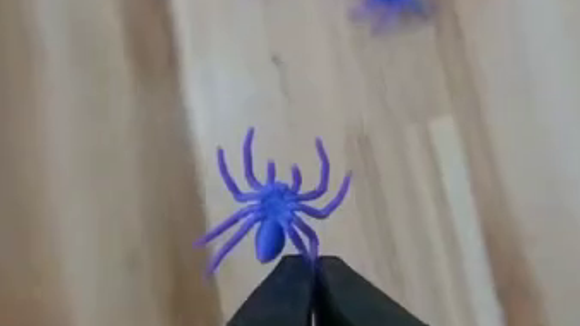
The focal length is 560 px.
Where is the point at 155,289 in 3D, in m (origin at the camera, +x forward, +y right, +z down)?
(0.162, -0.040, 0.038)

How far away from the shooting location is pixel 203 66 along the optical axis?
17.9cm

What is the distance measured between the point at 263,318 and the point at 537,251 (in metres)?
0.14

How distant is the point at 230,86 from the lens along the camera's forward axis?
0.588 ft

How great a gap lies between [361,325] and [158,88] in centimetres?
12.2

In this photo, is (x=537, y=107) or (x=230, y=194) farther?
(x=537, y=107)

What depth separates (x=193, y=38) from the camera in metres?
0.18

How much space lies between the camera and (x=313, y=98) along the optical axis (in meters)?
0.18

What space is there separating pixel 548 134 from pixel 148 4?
141 mm

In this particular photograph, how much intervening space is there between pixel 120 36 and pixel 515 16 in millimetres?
137

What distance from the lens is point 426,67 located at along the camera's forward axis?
19.2 centimetres

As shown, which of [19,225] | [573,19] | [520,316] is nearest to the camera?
[19,225]

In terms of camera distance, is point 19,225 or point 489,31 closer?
point 19,225

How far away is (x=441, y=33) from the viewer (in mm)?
196

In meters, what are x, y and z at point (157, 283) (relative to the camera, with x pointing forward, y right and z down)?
(0.163, -0.040, 0.036)

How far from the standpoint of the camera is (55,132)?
0.547 feet

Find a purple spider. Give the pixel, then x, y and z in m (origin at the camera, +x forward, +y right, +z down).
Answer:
(270, 211), at (0.172, -0.006, 0.015)

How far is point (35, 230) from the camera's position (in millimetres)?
160
